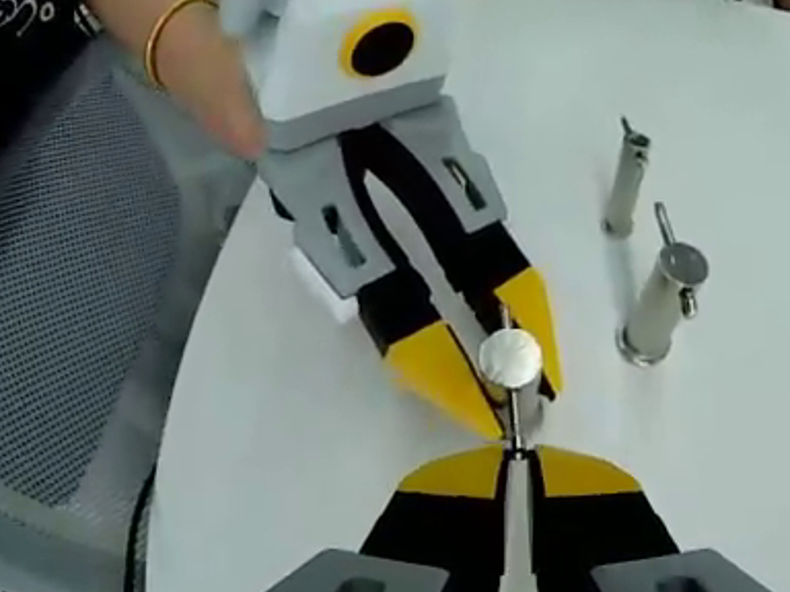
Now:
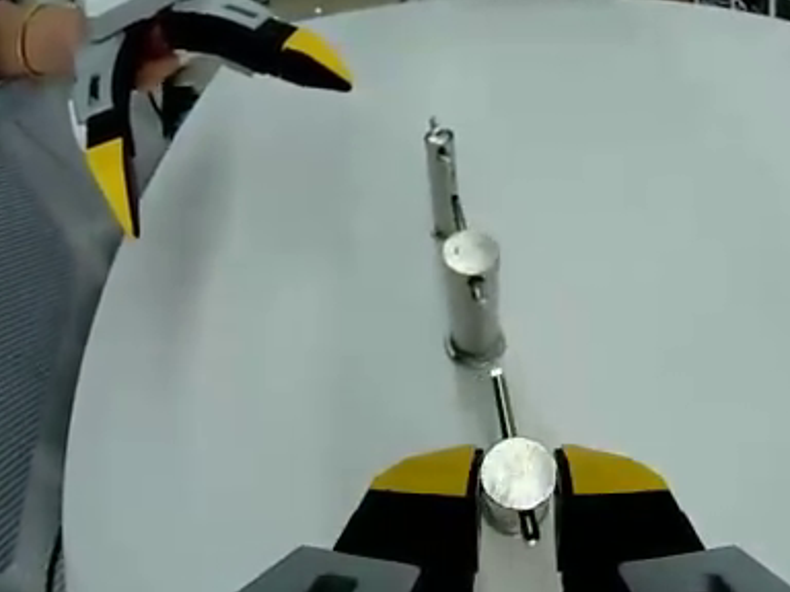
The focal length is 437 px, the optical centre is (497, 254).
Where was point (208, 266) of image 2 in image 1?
hidden
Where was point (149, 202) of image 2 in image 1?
hidden
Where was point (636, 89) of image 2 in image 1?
[778, 107]
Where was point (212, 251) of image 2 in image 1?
hidden
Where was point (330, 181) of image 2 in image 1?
[492, 158]
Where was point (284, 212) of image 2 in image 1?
hidden
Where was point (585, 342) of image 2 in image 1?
[735, 353]
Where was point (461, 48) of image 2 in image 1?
[611, 38]
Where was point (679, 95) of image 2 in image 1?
out of view
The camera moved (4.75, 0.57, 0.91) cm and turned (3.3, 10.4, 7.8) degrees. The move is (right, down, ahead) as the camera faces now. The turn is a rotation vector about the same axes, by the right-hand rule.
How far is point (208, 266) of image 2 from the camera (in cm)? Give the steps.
Same point in image 1: hidden, so can't triangulate
Depth ~ 22.0 cm
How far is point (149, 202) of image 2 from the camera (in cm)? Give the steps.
Same point in image 1: hidden, so can't triangulate
Depth ~ 25.8 cm
